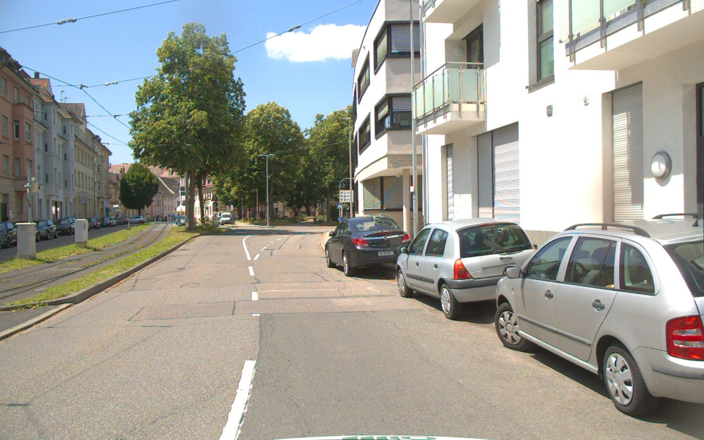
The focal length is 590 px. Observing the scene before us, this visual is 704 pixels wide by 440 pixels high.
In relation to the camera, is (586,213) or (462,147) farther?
(462,147)

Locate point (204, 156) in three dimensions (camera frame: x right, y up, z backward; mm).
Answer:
(-13120, 4954, -50782)

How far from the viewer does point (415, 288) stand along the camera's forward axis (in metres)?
11.0

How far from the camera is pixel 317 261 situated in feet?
69.4

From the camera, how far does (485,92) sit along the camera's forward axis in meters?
15.3

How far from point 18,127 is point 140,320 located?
51324 millimetres

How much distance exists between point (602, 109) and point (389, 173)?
18.3 m

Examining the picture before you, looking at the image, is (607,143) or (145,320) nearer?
(145,320)

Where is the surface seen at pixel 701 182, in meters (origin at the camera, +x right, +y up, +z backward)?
(4.98, 0.48, -8.58)

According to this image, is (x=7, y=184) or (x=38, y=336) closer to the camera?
(x=38, y=336)

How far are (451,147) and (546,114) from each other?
6.21 metres

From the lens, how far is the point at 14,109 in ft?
171

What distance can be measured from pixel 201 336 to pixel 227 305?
2.91 m

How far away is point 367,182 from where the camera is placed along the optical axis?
35370 mm

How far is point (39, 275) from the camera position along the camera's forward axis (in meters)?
17.6

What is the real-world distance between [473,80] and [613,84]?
5397 millimetres

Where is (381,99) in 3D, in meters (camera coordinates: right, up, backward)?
(1.08, 5.13, -27.28)

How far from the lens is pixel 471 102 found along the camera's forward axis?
50.1 feet

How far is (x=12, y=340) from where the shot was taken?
8.29m

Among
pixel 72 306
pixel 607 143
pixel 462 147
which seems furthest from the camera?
pixel 462 147

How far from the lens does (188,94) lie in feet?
166

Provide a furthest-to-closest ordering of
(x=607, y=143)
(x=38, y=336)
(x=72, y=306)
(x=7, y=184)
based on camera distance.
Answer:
(x=7, y=184)
(x=72, y=306)
(x=607, y=143)
(x=38, y=336)

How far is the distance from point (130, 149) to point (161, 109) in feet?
13.8
